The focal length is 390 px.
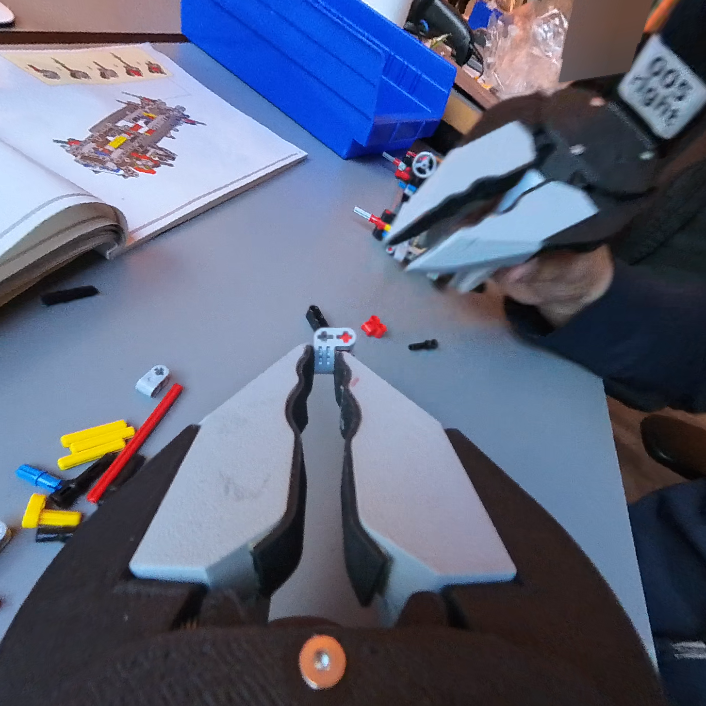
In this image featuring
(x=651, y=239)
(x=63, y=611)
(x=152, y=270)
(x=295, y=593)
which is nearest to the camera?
(x=63, y=611)

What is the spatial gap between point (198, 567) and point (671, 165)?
5.040 feet

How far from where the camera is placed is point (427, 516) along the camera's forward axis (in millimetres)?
72

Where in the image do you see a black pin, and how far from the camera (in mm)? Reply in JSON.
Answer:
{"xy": [422, 344], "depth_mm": 290}

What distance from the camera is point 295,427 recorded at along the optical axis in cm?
10.4

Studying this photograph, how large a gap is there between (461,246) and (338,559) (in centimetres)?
15.0

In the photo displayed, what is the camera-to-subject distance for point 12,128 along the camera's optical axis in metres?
0.244

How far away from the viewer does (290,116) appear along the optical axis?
18.76 inches

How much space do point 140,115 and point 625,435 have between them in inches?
77.59

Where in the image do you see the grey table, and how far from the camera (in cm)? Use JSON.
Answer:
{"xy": [253, 276], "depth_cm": 26.4}

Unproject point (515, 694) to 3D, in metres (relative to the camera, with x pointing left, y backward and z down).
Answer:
(-0.019, -0.045, 0.041)

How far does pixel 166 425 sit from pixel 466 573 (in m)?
0.148

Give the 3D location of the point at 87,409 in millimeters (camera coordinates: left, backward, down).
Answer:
(114, -157, 25)

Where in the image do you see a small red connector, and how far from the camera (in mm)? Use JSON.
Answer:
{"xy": [373, 327], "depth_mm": 274}

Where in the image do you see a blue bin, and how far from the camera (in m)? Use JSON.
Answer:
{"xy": [304, 50], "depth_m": 0.432}

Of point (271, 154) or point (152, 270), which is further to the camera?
point (271, 154)

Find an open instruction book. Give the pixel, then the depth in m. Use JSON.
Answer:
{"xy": [12, 186], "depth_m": 0.174}

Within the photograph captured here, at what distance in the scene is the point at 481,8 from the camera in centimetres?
248.2

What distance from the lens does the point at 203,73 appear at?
0.453 m

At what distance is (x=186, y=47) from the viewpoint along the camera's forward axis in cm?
48.1

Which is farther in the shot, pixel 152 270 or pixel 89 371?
pixel 152 270

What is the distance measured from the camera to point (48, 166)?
23.7 cm
